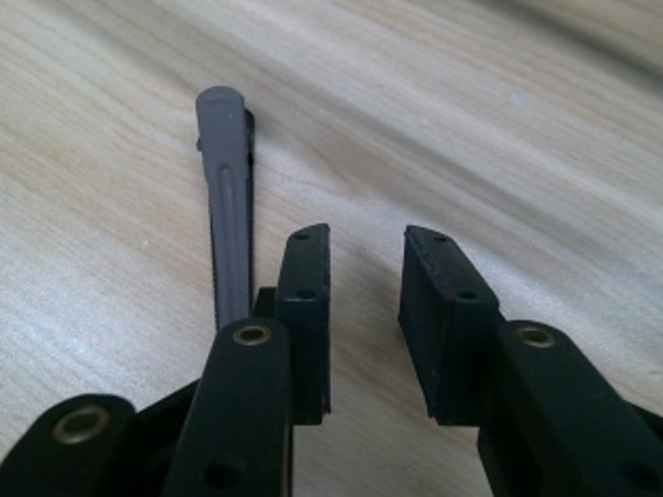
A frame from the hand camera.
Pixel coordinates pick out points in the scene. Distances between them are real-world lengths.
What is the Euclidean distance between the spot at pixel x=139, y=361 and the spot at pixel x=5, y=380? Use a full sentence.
The 3D distance between the spot at pixel x=139, y=361 and the spot at pixel x=5, y=380 comes to 3.3cm.

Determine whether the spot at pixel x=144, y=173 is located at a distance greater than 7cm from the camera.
yes

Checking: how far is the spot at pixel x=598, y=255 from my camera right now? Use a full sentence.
From where the picture was taken, the spot at pixel x=598, y=255 is about 11.8cm away.

